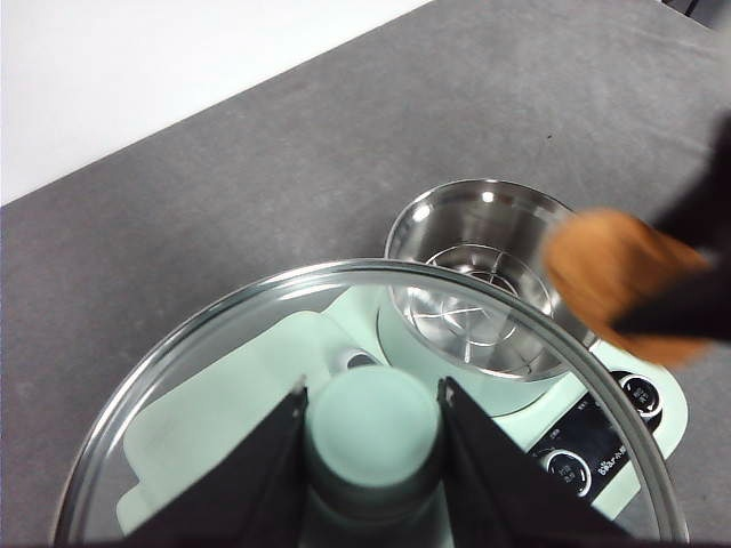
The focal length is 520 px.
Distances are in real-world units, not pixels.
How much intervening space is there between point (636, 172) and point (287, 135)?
0.41 m

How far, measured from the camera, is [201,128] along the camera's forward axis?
23.58 inches

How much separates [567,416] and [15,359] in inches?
17.83

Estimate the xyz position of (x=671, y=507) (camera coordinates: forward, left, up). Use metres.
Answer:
(0.132, -0.076, -0.059)

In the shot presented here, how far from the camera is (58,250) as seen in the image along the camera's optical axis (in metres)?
0.50

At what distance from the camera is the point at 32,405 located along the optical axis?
42.4cm

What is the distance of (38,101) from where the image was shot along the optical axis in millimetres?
484

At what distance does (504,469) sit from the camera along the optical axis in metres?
0.08

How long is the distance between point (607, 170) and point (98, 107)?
55.6cm

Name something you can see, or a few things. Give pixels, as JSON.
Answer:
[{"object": "pot", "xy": [486, 275]}, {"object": "glass lid", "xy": [230, 344]}]

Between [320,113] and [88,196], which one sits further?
[320,113]

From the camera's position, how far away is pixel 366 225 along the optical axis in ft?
1.77

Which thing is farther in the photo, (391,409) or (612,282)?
(612,282)

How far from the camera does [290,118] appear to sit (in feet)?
2.02

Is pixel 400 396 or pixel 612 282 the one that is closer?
pixel 400 396

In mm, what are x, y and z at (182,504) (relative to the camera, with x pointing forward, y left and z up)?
(75, 28, -33)

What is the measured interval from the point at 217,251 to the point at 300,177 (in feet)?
0.41

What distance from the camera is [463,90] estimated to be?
2.171 feet
